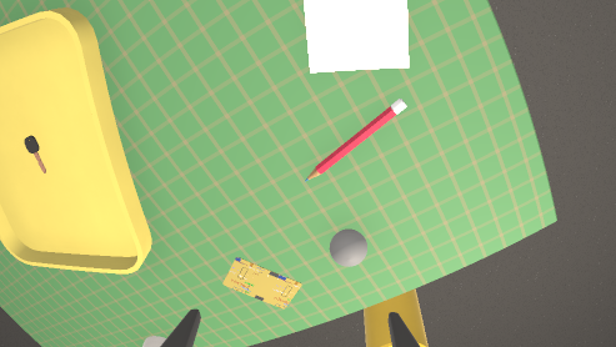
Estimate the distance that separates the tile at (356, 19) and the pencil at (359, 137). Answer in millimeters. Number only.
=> 107
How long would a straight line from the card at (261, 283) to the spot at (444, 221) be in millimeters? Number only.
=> 227
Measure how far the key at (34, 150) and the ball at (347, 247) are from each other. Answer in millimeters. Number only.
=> 383
